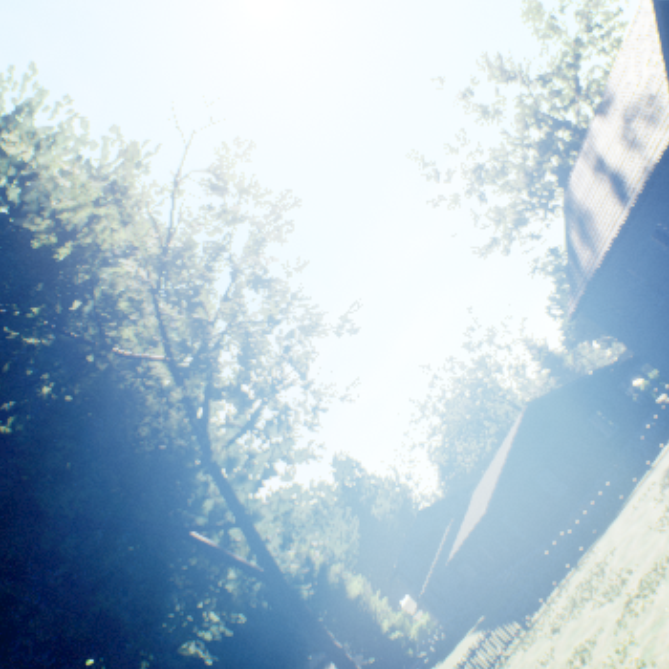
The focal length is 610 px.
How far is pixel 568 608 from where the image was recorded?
21463mm

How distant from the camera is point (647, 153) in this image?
18.1m

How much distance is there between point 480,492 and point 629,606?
29.6 m

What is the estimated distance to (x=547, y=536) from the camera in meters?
32.8

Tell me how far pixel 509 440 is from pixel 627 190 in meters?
20.4

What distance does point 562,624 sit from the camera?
20722mm

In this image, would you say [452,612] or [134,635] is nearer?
[134,635]

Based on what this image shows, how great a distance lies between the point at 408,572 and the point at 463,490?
1024 cm

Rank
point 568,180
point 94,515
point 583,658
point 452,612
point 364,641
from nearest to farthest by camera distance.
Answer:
point 583,658 → point 94,515 → point 568,180 → point 364,641 → point 452,612

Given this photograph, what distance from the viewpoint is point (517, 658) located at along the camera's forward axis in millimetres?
23358

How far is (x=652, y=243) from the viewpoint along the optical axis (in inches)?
781

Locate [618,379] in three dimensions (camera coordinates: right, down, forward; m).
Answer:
(17.42, 2.65, 35.98)

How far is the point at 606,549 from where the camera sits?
77.0ft

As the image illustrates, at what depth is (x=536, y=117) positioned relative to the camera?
35729 millimetres

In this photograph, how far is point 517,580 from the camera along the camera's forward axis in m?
43.4

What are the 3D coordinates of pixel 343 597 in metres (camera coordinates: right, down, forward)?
(1.14, 23.22, 56.65)

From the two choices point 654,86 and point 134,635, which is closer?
point 654,86

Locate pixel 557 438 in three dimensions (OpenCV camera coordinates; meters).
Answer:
(13.17, 5.99, 35.15)

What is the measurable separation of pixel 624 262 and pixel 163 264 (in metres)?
16.0

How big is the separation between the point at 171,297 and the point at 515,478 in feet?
68.9

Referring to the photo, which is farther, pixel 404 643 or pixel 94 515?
pixel 404 643

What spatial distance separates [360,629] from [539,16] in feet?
162

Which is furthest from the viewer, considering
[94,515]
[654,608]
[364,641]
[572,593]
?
[364,641]
